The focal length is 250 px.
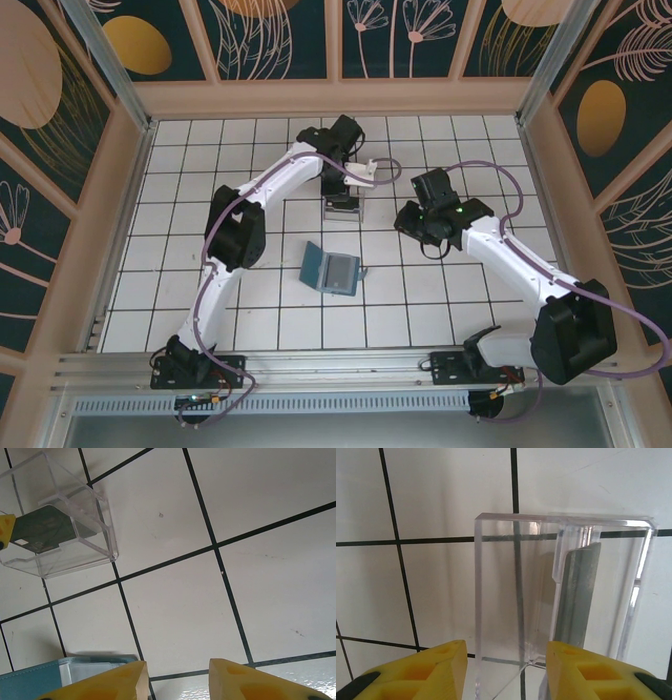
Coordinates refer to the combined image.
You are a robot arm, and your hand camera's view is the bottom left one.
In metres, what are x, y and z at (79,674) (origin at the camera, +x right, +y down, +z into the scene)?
(-0.093, 0.106, 0.257)

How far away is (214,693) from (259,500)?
0.495 ft

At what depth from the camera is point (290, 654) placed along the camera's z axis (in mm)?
182

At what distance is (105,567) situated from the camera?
24.6cm

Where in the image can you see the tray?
(91,511)

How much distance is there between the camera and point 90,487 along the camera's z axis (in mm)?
245

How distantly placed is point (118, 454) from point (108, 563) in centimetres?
10.3

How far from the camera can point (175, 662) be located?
22.2 cm

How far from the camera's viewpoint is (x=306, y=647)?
0.177m

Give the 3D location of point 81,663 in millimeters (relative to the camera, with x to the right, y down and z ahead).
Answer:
(-90, 93, 255)

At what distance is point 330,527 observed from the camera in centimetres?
16.7

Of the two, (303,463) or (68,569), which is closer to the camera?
(303,463)

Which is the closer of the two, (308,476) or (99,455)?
(308,476)

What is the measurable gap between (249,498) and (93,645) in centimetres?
20.6

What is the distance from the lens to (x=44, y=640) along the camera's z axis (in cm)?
29.1

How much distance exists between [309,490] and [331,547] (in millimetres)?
42

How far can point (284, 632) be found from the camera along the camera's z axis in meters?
0.183

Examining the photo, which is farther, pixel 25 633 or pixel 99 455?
pixel 25 633
